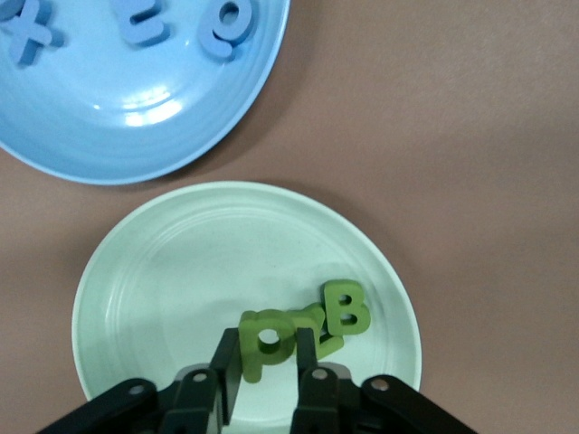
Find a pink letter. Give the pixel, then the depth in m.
not in frame
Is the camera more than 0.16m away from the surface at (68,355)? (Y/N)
Y
